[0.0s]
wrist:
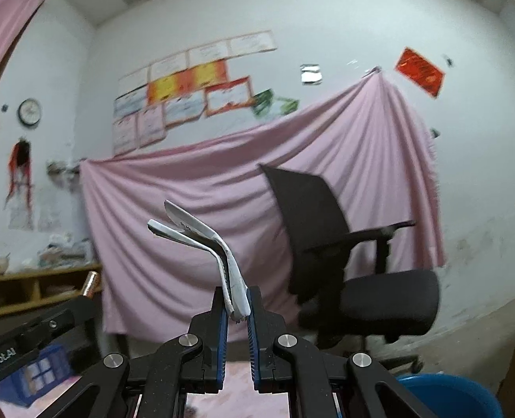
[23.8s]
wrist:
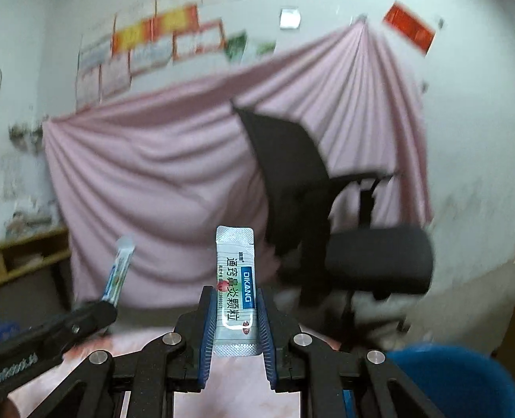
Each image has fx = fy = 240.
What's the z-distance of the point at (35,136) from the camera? 1.047 metres
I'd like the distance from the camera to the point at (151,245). 1.021 metres
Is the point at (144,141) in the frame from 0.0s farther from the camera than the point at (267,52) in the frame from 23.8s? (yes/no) yes
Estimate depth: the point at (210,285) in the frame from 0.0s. 1.092 metres
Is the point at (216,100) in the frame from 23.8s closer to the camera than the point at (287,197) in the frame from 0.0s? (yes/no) no
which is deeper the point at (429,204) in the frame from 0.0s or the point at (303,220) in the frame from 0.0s the point at (429,204) in the frame from 0.0s
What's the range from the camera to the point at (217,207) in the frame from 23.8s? 1.008 metres
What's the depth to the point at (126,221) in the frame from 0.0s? 1.167 metres
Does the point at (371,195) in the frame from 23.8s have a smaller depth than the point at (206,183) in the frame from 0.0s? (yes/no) yes
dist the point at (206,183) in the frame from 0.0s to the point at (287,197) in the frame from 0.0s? 0.532 metres
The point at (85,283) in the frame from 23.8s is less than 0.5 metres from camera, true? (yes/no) no
